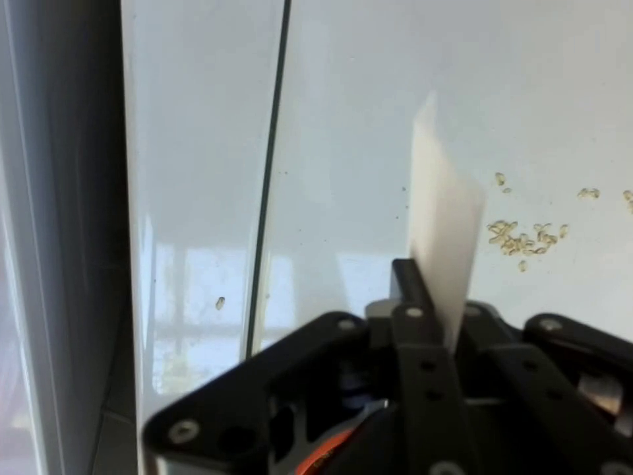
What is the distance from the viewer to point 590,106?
1.087 ft

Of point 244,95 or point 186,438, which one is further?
point 244,95

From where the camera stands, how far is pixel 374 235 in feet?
1.142

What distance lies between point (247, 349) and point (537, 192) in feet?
0.820

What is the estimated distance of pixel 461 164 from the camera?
1.094 feet

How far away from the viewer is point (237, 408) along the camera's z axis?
91 millimetres

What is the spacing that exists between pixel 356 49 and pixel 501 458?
251 mm

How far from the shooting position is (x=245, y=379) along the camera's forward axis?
99 mm

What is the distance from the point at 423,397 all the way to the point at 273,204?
0.245 m

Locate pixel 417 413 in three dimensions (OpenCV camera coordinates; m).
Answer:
(0.017, 0.030, 0.082)

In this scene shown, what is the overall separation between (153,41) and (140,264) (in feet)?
0.462

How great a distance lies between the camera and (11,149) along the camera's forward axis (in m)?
0.268

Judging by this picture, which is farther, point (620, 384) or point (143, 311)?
point (143, 311)

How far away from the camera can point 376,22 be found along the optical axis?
0.279m

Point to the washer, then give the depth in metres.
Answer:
(353,164), 0.318 metres

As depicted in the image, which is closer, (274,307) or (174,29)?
(174,29)

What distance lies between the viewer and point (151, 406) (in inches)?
15.12

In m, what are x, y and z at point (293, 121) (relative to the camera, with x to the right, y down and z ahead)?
(-0.014, -0.071, 0.297)
